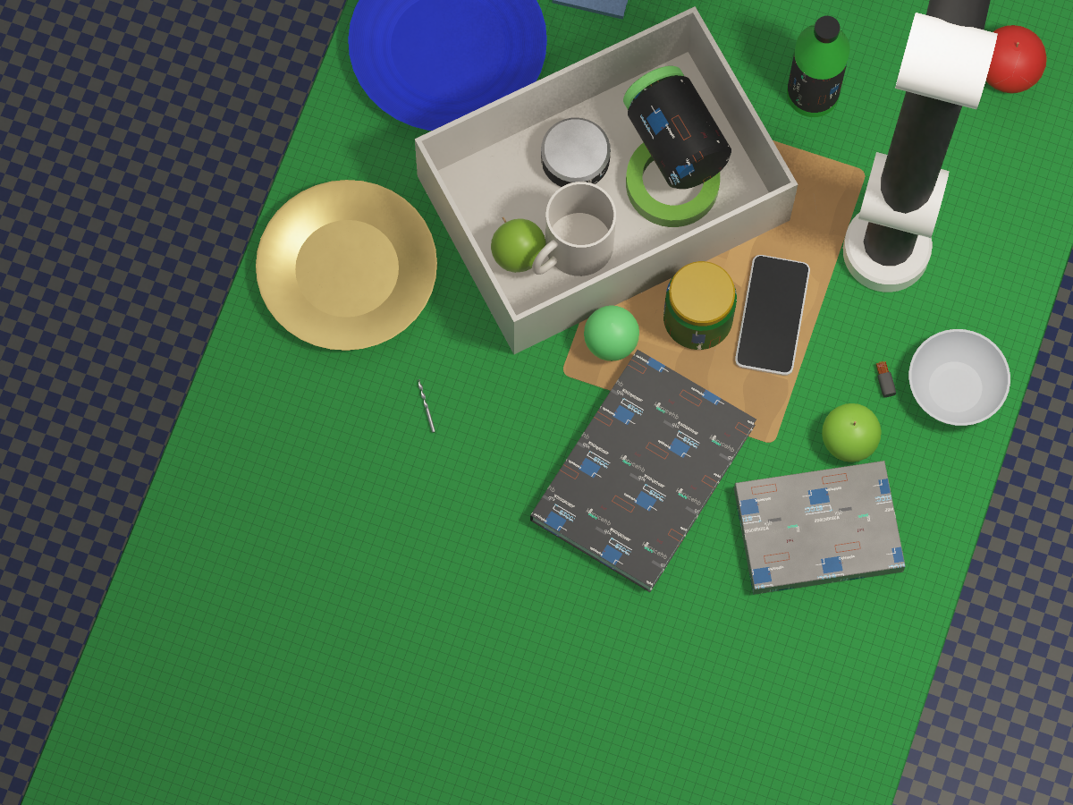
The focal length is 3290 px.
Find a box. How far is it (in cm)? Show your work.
Pixel: (819, 527)
Edge pixels: (743, 538), (894, 516)
Size in the image = √((894 - 743)² + (538 - 516)²) = 153 px
True size ≈ 18.2 cm
Depth = focal length · true size / size in the image = 3290 · 18.2 / 153 = 391.4 cm
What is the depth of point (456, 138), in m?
3.97
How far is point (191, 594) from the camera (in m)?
3.88
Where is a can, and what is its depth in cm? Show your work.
Pixel: (575, 152)
Edge pixels: (541, 154), (610, 148)
Size in the image = √((610 - 541)² + (154 - 148)²) = 69 px
True size ≈ 8.4 cm
Depth = focal length · true size / size in the image = 3290 · 8.4 / 69 = 400.5 cm
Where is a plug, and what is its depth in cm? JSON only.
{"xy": [885, 380], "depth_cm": 395.0}
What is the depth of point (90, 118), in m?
4.97
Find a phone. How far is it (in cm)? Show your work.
Pixel: (773, 315)
Edge pixels: (762, 372), (782, 259)
Size in the image = √((782 - 762)² + (372 - 259)²) = 115 px
True size ≈ 14.5 cm
Depth = focal length · true size / size in the image = 3290 · 14.5 / 115 = 414.8 cm
